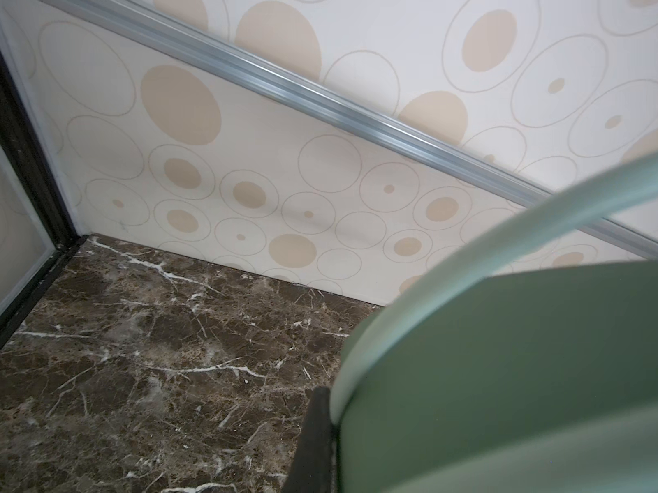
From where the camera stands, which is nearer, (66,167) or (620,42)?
(620,42)

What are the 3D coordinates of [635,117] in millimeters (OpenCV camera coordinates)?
(419, -165, 364)

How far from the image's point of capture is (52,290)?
0.491 metres

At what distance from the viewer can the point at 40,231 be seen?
528 mm

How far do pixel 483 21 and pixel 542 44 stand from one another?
7.9 cm

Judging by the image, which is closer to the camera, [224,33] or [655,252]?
[224,33]

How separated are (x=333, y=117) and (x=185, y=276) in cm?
44.1

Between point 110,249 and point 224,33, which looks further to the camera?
point 110,249

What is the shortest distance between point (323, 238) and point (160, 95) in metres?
0.341

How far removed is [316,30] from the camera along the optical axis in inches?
12.58

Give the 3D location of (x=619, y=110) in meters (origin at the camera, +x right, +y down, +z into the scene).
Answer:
(0.391, -0.171, 0.360)

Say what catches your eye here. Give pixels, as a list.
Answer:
- green band (544,362)

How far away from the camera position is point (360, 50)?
1.088ft

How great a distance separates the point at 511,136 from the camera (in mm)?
396

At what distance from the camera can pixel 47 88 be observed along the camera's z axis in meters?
0.384

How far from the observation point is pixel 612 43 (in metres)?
0.310

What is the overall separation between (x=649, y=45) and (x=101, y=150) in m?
0.747

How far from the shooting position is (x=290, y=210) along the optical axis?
0.527m
